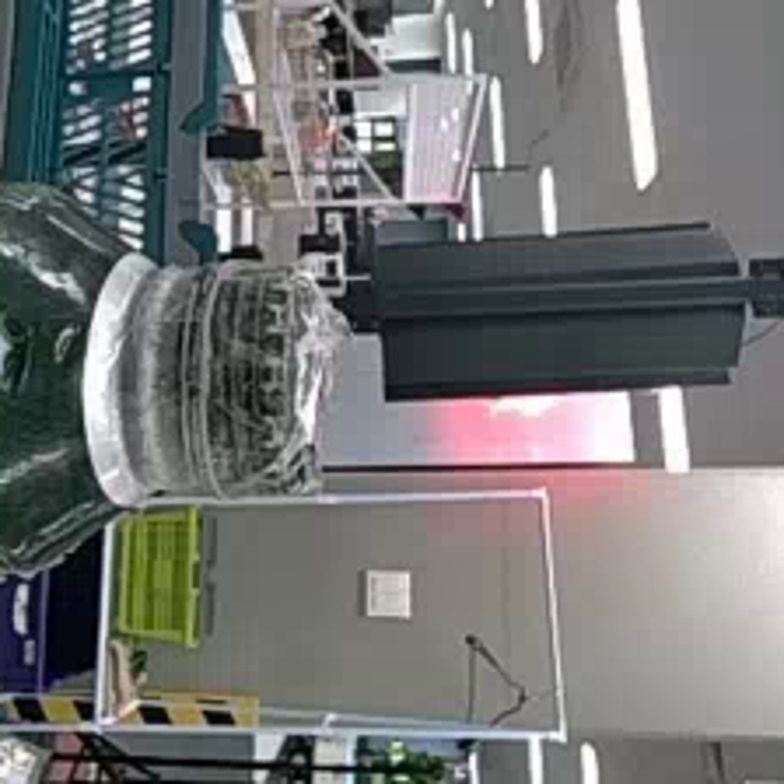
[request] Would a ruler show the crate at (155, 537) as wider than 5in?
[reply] Yes
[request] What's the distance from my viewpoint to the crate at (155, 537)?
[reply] I'd say 1936mm.
